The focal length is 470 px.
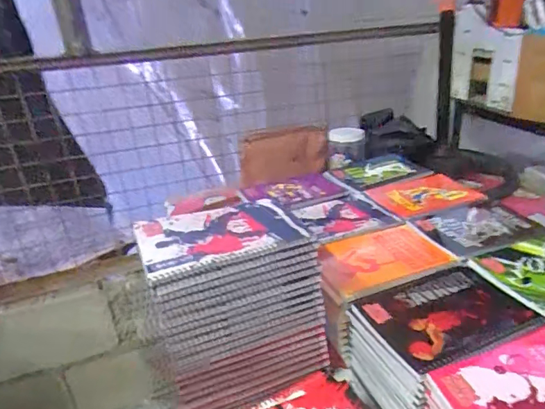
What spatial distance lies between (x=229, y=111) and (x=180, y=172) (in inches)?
9.73

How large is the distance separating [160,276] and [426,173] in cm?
68.3

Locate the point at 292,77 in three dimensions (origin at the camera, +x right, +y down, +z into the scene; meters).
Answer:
(0.059, -0.355, 1.320)

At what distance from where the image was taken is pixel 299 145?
128.9 centimetres

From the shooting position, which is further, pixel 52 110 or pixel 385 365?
pixel 52 110

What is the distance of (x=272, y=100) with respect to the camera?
4.377 ft

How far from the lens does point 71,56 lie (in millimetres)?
1132

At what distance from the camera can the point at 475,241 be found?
2.427ft

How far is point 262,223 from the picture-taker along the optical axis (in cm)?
61.9

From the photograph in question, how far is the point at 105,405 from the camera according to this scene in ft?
4.714

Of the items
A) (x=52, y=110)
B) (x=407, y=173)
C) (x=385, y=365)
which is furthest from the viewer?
(x=52, y=110)

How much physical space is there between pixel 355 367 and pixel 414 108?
3.479ft

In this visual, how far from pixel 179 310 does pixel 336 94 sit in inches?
41.17

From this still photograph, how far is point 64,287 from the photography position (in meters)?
1.320

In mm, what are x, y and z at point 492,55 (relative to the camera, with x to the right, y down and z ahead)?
(601, -408, 1233)

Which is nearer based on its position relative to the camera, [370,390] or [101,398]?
[370,390]

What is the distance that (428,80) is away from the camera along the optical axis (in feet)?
4.636

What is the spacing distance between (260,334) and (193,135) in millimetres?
870

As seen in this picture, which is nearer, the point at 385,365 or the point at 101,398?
the point at 385,365

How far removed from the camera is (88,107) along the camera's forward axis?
1205mm

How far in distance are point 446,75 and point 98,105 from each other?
982 mm

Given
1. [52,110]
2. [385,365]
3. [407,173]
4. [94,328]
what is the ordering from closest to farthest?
[385,365], [407,173], [52,110], [94,328]

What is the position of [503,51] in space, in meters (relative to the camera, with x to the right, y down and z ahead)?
(0.602, -0.400, 1.172)
